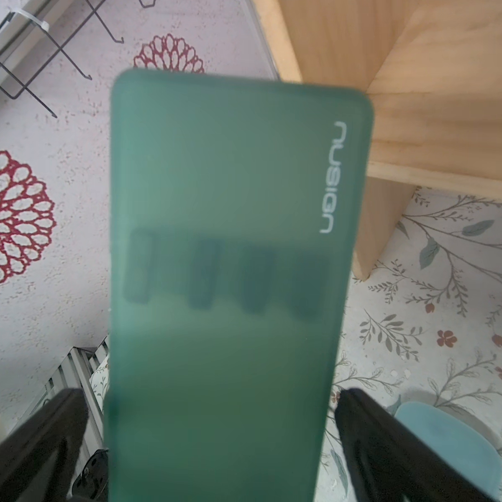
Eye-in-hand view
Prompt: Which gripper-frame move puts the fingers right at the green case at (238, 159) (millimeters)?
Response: 7 millimetres right / 73 millimetres up / 20 millimetres forward

